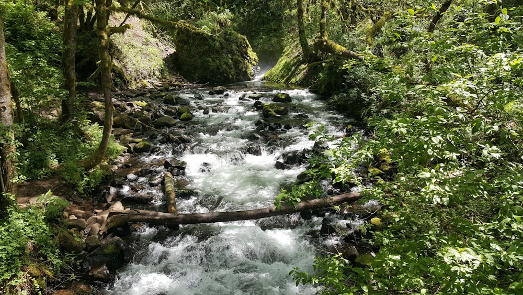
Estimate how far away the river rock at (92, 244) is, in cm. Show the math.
Edge pixels: (86, 248), (99, 239)
True size ≈ 28.0 cm
Apparent size = √((99 − 86)² + (248 − 239)²) = 16 px
Focal length ≈ 270 px
Distance = focal length × true size ÷ apparent size = 270 × 28.0 ÷ 16 = 472.5 cm
